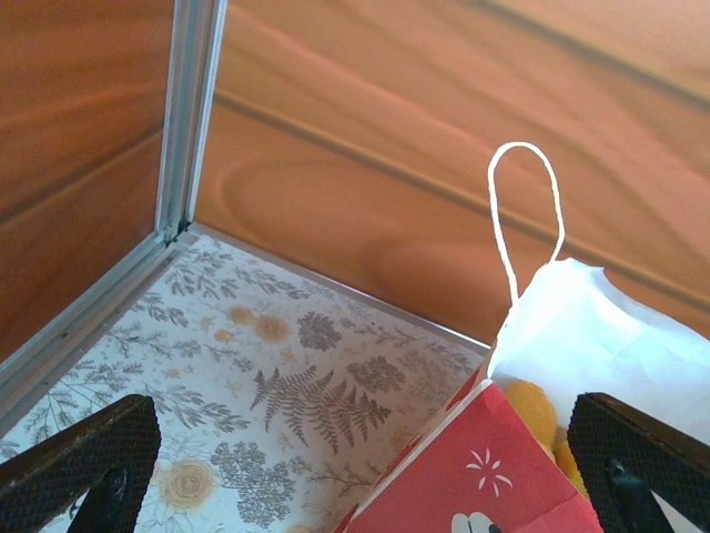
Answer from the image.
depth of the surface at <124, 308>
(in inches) 18.5in
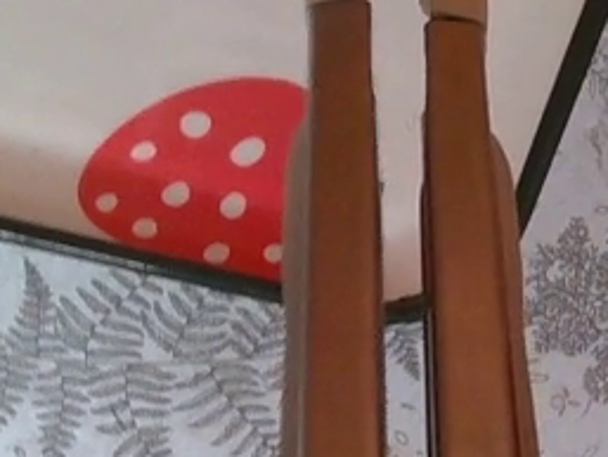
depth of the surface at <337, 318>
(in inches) 3.2in
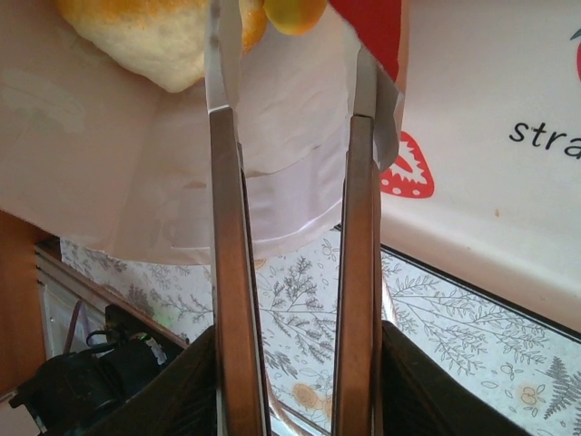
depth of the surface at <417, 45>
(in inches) 9.1in
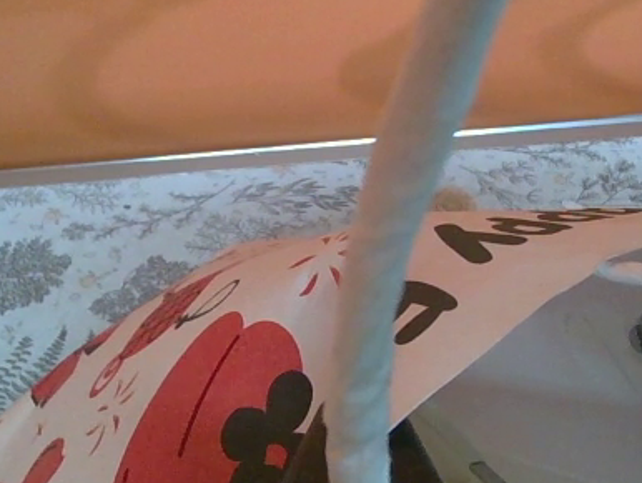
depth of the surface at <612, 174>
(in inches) 20.0in
